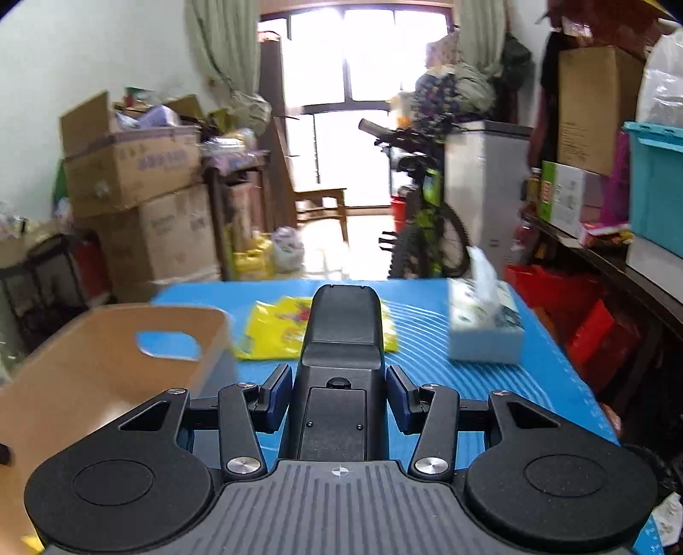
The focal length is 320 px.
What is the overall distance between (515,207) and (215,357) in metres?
1.412

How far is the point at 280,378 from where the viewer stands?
4.32 inches

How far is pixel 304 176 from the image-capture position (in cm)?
292.2

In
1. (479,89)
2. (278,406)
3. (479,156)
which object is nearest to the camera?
(278,406)

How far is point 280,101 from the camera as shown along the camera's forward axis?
1929mm

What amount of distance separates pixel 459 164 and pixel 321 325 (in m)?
1.697

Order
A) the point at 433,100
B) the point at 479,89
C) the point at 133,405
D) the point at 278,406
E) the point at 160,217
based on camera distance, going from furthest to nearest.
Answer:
the point at 433,100
the point at 479,89
the point at 160,217
the point at 133,405
the point at 278,406

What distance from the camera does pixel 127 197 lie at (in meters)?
0.728

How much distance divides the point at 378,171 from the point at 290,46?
1505 millimetres

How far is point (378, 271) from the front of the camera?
72.41 inches

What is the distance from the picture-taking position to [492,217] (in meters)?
1.287

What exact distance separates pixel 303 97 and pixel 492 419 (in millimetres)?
3243

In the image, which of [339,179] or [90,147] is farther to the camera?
[339,179]

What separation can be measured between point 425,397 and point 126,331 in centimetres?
31.8

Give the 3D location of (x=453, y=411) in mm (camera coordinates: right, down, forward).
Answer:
(31, 30, 79)

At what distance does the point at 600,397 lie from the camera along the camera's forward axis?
0.594 metres

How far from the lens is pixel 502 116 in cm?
161.8

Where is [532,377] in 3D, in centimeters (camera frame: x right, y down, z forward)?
(22.2, 8.9, 31.5)

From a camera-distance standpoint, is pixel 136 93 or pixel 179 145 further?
pixel 136 93

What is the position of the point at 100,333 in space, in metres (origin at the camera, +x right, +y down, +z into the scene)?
(-0.263, 0.036, 0.276)

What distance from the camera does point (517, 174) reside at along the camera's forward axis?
1.161 m

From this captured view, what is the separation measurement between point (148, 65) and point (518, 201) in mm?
2228
